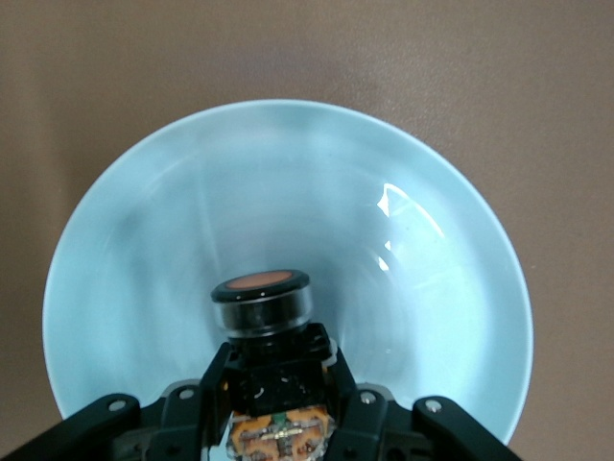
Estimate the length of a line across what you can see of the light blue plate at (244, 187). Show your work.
Real size ≈ 17.3 cm
Edges: (56, 251), (523, 278)
Size in pixels = √((523 − 56)² + (278 − 251)²) = 468 px
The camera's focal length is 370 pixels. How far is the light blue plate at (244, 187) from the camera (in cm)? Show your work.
Distance from the camera = focal length × real size ÷ size in pixels = 370 × 17.3 ÷ 468 = 13.7 cm
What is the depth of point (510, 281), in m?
0.135
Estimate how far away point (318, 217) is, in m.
0.144
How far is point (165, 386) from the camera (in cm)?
15.9
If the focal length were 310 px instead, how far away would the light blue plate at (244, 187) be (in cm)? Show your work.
Distance from the camera = focal length × real size ÷ size in pixels = 310 × 17.3 ÷ 468 = 11.5 cm
